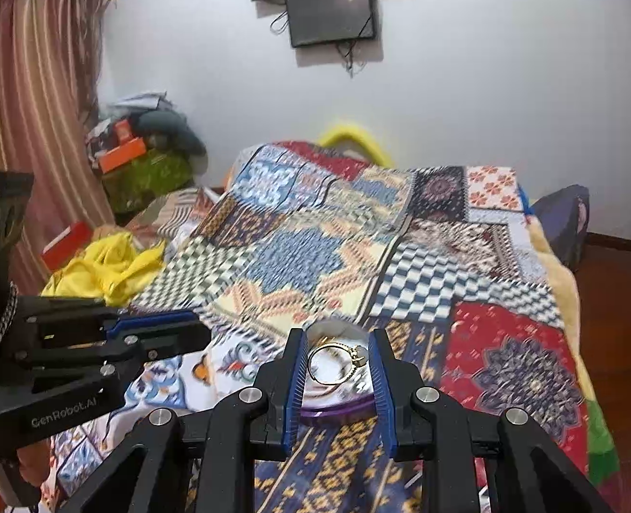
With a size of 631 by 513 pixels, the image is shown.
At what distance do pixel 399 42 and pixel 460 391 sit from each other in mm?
1337

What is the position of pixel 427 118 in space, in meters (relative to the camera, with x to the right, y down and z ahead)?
(0.496, -0.632, 1.178)

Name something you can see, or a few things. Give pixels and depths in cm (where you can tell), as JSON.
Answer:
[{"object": "stone", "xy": [362, 355]}, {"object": "dark screen", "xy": [329, 15], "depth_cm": 96.6}]

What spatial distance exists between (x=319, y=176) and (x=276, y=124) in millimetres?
966

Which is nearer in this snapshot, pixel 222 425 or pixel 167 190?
pixel 222 425

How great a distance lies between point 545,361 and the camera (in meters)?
0.21

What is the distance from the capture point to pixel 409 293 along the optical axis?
32.4 centimetres

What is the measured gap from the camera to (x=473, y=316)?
0.27 meters

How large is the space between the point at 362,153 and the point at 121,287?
3.889ft

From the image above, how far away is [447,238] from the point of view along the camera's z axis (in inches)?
20.53

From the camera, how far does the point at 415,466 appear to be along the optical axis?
0.523 feet

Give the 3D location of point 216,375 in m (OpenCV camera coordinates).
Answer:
(-0.096, 0.114, 0.259)

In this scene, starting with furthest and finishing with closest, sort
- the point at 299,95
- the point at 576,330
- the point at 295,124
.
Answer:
the point at 295,124 > the point at 299,95 > the point at 576,330

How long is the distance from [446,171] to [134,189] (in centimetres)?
154.4

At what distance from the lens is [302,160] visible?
2.248 ft

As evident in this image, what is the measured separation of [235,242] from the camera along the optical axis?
0.55 m

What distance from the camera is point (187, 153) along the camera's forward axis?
163.0cm

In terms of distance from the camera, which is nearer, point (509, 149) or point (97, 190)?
point (509, 149)
